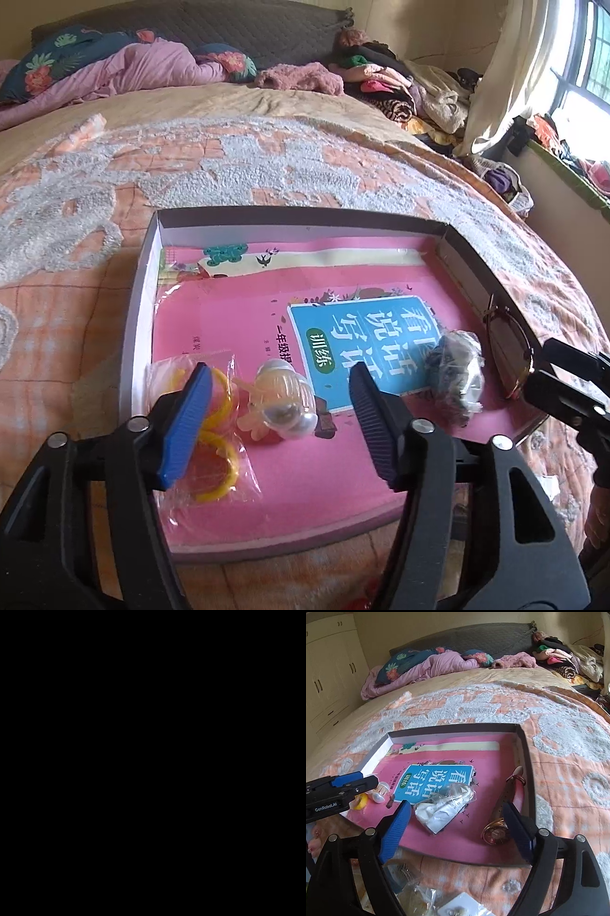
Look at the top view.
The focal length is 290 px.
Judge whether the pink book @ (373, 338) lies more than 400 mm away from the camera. Nope.
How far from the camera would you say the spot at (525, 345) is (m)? 0.201 m.
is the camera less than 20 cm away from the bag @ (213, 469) Yep.
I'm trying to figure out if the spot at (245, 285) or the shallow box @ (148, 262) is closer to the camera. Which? The shallow box @ (148, 262).
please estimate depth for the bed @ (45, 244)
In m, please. 0.192 m.
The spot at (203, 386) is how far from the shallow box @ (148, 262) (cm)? 11.4 cm.
